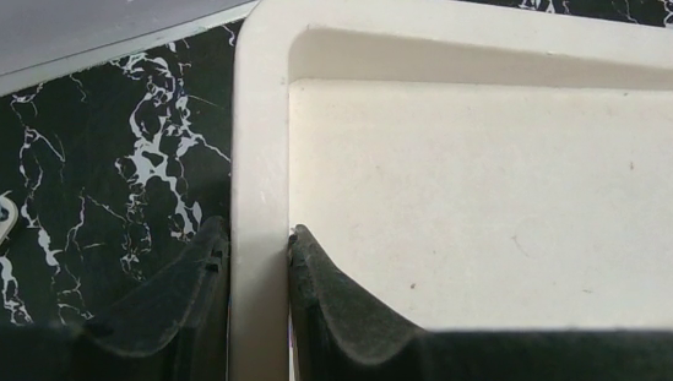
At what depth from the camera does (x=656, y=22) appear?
501 millimetres

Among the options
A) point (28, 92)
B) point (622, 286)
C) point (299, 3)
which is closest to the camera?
point (299, 3)

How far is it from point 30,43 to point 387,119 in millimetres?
335

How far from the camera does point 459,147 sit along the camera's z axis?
0.179m

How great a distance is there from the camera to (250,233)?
0.127 meters

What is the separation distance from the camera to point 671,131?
201 millimetres

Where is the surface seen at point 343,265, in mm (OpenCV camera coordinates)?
(2, 23, 164)

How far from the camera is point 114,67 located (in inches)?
15.90

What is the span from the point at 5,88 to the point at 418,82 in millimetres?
358

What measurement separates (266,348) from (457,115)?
10.1cm

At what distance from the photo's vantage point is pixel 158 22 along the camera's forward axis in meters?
0.413

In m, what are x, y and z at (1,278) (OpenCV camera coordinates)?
(-0.246, 0.066, 0.363)

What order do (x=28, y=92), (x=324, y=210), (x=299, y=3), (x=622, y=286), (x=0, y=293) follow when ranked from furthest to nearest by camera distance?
1. (x=28, y=92)
2. (x=0, y=293)
3. (x=622, y=286)
4. (x=324, y=210)
5. (x=299, y=3)

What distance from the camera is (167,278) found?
0.320ft

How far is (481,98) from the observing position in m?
0.184

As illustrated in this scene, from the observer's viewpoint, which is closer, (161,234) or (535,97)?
(535,97)

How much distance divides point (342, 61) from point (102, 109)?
0.301m

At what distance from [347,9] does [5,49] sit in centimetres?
34.5

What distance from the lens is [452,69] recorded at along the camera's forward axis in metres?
0.173

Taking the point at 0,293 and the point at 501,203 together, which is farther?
the point at 0,293

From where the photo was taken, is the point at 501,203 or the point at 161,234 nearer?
the point at 501,203

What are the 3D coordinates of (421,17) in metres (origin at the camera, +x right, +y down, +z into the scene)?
(0.024, -0.051, 0.156)

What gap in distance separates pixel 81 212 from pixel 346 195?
29.0 cm
